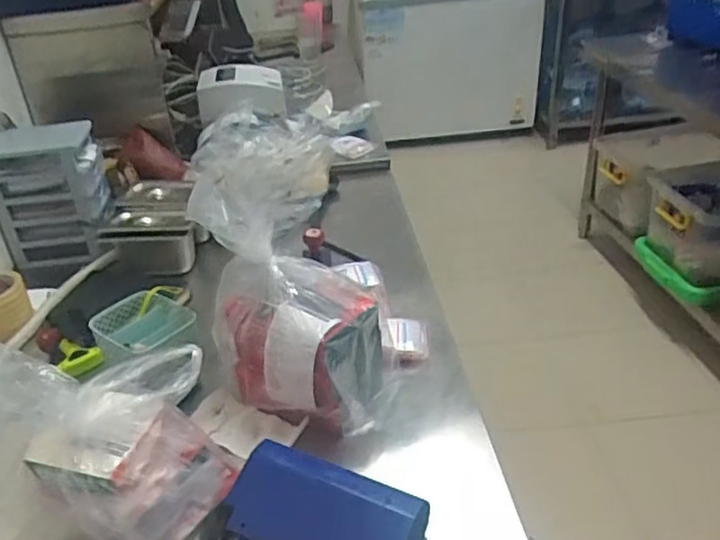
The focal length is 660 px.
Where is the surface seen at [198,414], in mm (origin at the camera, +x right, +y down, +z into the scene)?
(-216, 193, 862)

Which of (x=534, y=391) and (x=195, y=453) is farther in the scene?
(x=534, y=391)

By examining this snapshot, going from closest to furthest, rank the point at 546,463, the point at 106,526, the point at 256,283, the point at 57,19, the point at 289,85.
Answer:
the point at 106,526
the point at 256,283
the point at 57,19
the point at 546,463
the point at 289,85

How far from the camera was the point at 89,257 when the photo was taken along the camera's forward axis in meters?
1.221

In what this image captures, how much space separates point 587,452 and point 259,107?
4.172 feet

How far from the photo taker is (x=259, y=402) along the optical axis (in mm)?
909

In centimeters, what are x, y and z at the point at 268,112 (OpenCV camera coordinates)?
(-21.2, -36.4, 150.7)

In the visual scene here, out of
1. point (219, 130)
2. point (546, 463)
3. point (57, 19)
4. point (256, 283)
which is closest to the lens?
point (256, 283)

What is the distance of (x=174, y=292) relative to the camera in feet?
3.209

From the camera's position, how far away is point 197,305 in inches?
49.11

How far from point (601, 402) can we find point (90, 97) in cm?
154.1

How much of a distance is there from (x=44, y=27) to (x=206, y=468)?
0.982 m

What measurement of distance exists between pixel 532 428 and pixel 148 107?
132.4 cm

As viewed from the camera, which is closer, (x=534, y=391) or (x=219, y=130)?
(x=219, y=130)

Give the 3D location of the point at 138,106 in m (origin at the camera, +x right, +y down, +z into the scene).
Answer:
(-0.504, -0.371, 1.456)

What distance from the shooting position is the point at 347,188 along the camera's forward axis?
1.434 m

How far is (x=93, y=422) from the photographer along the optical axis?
0.650 meters

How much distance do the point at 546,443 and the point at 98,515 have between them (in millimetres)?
1429

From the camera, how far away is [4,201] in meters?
1.141

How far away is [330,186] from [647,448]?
1197 millimetres

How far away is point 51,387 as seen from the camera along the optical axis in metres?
0.634

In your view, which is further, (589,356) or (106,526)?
(589,356)

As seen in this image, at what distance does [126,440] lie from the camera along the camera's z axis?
0.662 metres
